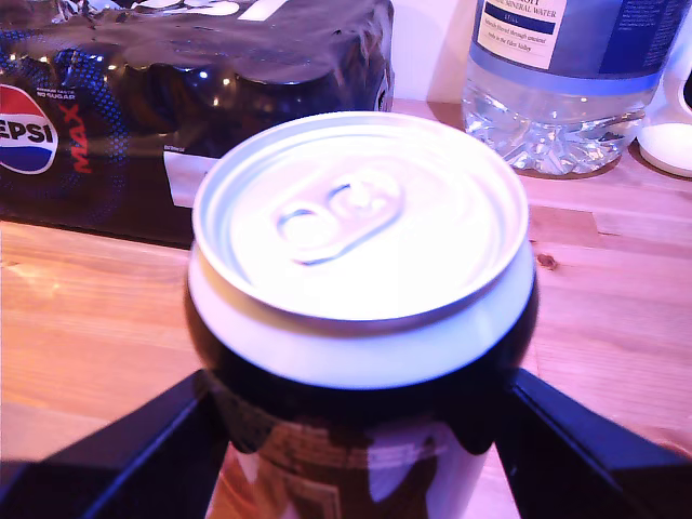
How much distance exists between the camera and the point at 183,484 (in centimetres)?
9.7

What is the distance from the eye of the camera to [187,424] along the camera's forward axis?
97mm

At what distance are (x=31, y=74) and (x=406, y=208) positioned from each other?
0.283m

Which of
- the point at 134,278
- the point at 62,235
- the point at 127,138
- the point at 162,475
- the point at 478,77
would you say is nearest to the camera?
the point at 162,475

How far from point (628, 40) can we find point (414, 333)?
349 mm

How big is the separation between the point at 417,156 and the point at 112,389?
0.212 meters

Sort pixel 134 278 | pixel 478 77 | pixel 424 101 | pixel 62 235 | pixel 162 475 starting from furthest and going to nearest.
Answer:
pixel 424 101 > pixel 478 77 > pixel 62 235 > pixel 134 278 > pixel 162 475

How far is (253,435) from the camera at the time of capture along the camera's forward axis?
0.281 feet

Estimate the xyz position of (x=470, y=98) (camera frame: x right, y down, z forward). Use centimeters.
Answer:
(10.1, -14.1, 42.3)

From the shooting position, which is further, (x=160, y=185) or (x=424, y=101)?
(x=424, y=101)

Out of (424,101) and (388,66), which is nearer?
(388,66)

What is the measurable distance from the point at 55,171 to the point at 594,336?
0.338m

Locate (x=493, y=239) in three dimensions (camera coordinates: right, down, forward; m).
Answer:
(0.024, -0.004, 0.084)

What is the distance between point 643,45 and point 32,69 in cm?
38.5

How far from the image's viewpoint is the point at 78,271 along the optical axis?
0.309m

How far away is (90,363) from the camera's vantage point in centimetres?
25.5

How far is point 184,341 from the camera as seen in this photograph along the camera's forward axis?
0.882 ft

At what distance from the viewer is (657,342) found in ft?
0.906

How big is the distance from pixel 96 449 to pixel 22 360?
0.218m

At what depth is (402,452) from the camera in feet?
0.263

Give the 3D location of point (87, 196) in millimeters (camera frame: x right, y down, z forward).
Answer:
(-170, -42, 314)

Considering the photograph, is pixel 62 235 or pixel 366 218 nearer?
pixel 366 218

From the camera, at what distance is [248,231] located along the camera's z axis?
8.8 centimetres
